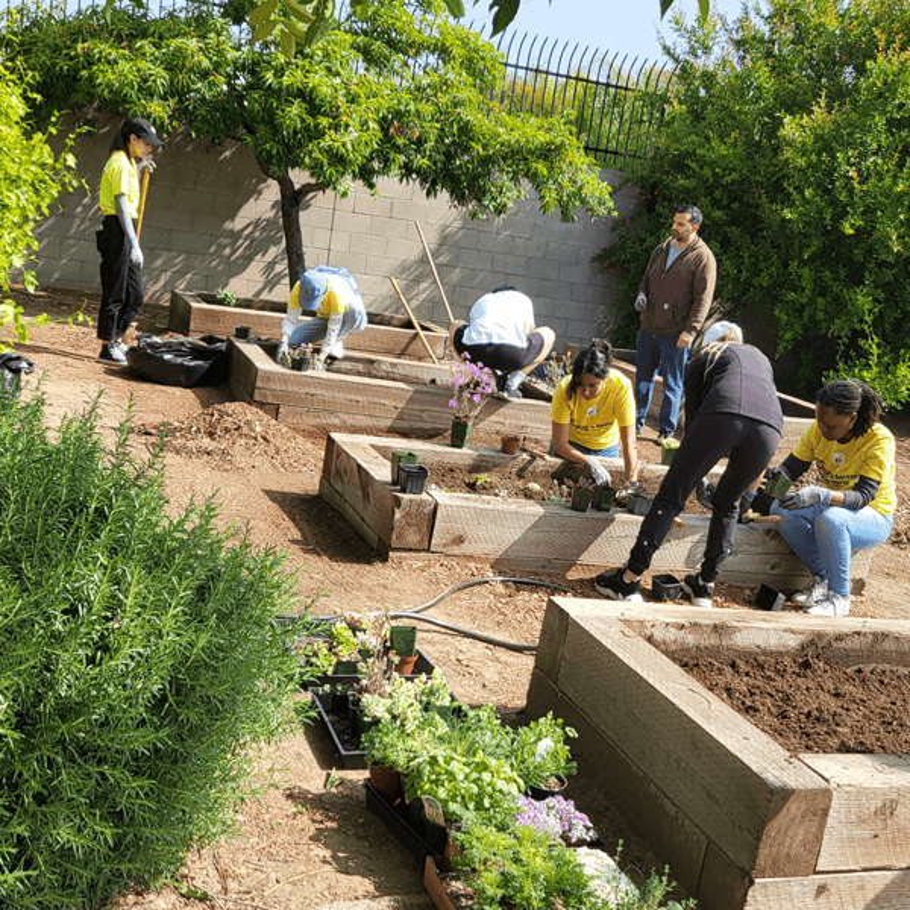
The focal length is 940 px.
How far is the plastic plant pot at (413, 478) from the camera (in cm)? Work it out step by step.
Endpoints: (413, 463), (413, 493)
True size ≈ 15.0 cm
Size in pixels = 493 - 463 = 30 px
Depth = focal length · true size / size in pixels = 940 · 15.0 / 30 = 470.0 cm
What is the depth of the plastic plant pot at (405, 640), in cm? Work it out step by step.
Endpoints: (403, 625), (403, 656)
True size ≈ 10.9 cm
Size in pixels = 656 - 625 = 31 px
Depth = focal length · true size / size in pixels = 940 · 10.9 / 31 = 330.5 cm
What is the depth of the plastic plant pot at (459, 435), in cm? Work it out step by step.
Endpoints: (460, 419), (460, 448)
True size ≈ 17.6 cm
Size in pixels = 448 - 419 = 29 px
Depth = focal length · true size / size in pixels = 940 · 17.6 / 29 = 570.5 cm
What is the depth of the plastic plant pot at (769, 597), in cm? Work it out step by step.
Endpoints: (756, 593), (782, 606)
True size ≈ 16.0 cm
Size in pixels = √((782 - 756)² + (606 - 593)²) = 29 px
Depth = focal length · true size / size in pixels = 940 · 16.0 / 29 = 518.6 cm
